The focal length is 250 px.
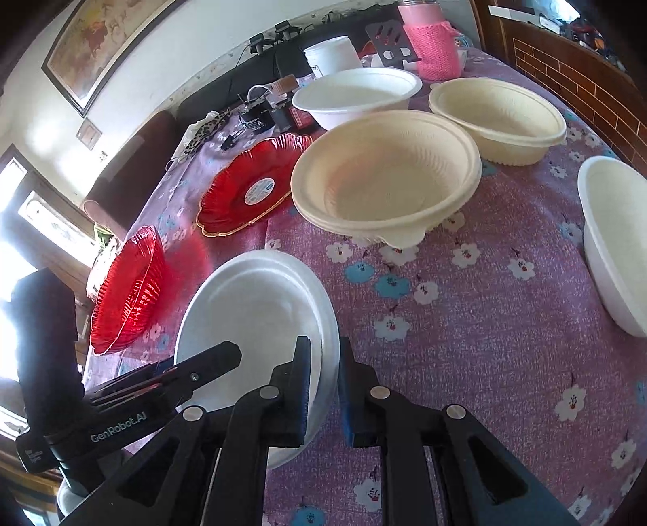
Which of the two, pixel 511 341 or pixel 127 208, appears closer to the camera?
pixel 511 341

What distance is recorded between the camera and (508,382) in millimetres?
104

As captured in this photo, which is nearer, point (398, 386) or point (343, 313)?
point (398, 386)

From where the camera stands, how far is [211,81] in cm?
120.7

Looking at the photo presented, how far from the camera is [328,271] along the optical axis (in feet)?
0.626

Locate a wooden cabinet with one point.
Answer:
(566, 77)

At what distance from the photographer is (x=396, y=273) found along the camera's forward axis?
0.167 metres

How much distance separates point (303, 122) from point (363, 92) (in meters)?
0.093

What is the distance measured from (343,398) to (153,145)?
1891 mm

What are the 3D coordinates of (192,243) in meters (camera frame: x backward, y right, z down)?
(-0.294, -0.167, -0.047)

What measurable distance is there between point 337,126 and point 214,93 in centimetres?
155.6

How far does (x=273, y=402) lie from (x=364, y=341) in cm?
9.2

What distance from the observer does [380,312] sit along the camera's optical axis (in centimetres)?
15.9

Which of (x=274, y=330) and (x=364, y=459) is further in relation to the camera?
(x=274, y=330)

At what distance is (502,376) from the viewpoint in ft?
0.352

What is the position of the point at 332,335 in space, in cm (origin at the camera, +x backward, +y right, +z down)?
(-10.7, 0.6, 2.4)

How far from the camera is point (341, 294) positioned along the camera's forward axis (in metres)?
0.177

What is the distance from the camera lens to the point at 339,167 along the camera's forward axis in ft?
0.717
